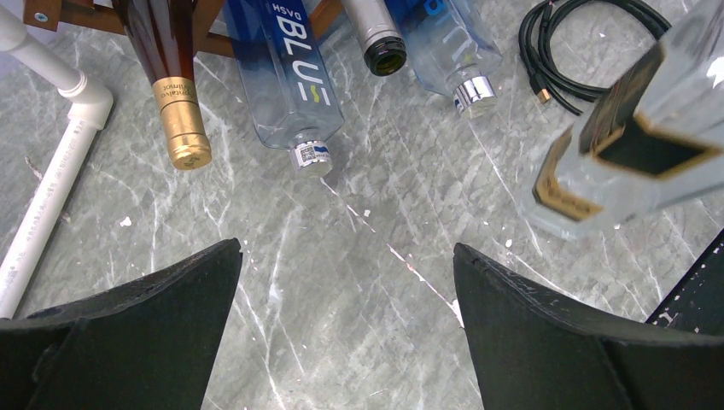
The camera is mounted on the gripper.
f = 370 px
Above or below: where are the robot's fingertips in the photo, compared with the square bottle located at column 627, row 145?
The robot's fingertips appear below the square bottle located at column 627, row 145 in the photo.

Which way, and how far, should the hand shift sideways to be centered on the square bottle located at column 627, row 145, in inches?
Roughly 5.5 in to the right for the square bottle located at column 627, row 145.

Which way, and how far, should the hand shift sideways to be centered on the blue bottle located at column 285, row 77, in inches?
Roughly 2.3 in to the left for the blue bottle located at column 285, row 77.

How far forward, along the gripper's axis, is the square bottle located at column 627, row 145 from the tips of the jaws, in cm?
6.2 cm.

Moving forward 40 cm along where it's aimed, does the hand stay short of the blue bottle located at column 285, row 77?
nope

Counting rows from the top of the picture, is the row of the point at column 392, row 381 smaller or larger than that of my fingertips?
The row number is larger for the point at column 392, row 381.

